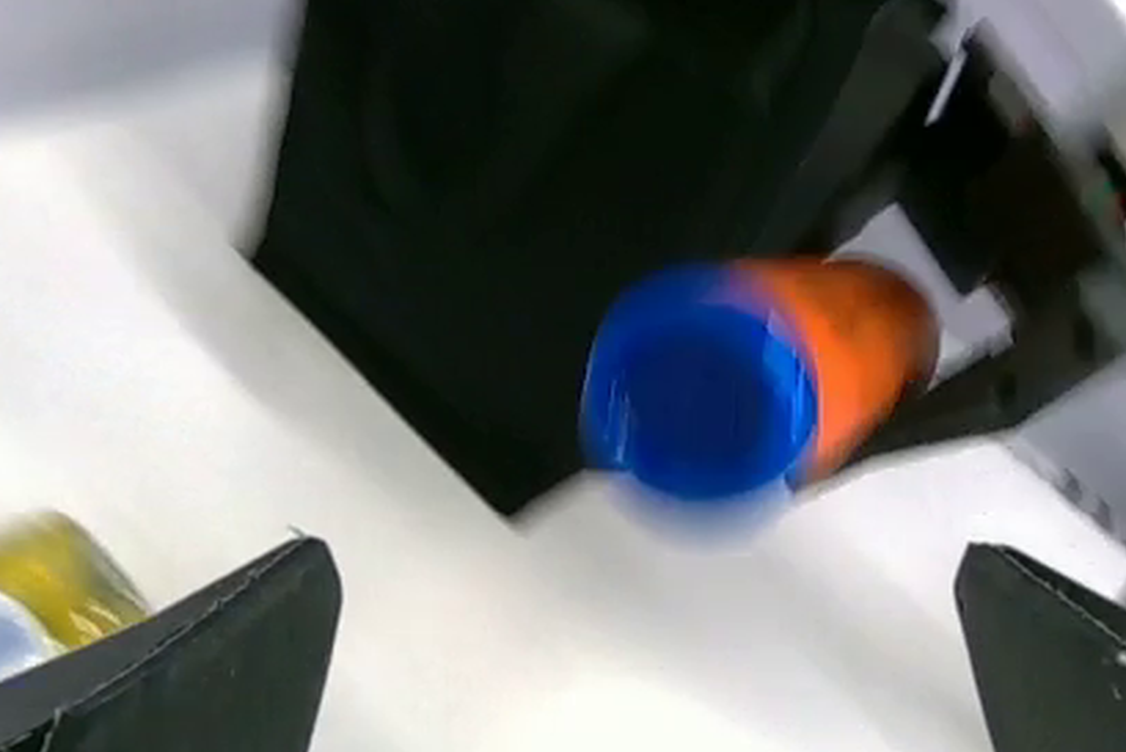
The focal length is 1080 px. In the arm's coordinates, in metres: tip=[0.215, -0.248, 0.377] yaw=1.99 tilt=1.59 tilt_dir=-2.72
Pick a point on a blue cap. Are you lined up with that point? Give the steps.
Blue cap: at (697, 381)
Spot straight below the gripper: below the picture
Gap right in the picture ≈ 0.022 m
Gap up in the picture ≈ 0.080 m
Picture right, in the arm's axes = (cos(yaw), sin(yaw)) = (cos(1.99), sin(1.99)) = (-0.407, 0.913)
Picture up, in the arm's axes = (-sin(yaw), cos(yaw)) = (-0.913, -0.407)
Move = gap right · picture right + gap up · picture up = 0.022 · (-0.407, 0.913) + 0.080 · (-0.913, -0.407) = (-0.082, -0.012) m
New position = tip + move = (0.215, -0.248) + (-0.082, -0.012) = (0.133, -0.260) m
Distance to move = √((-0.082)² + (-0.012)²) = 0.083 m
Lined up (within 0.02 m)? 0.083 ≥ 0.02, so no
